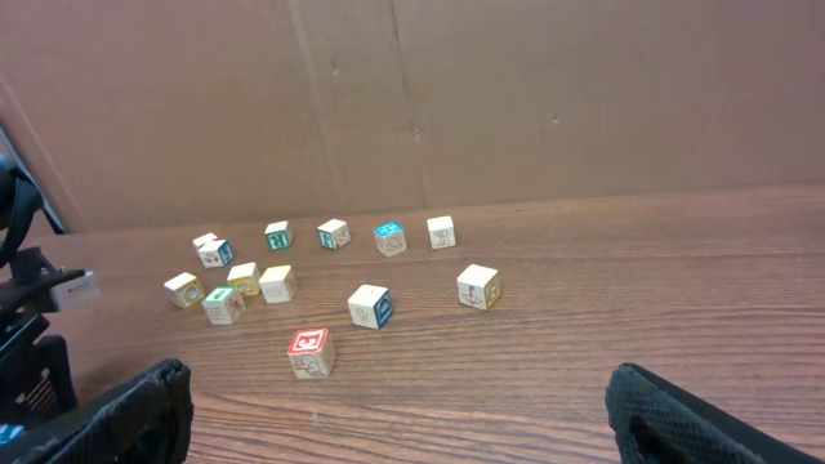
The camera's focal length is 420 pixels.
Q1. Is the pale cream cube at x=440, y=224 within a radius of 30 cm around the gripper fingertips?
A1. nope

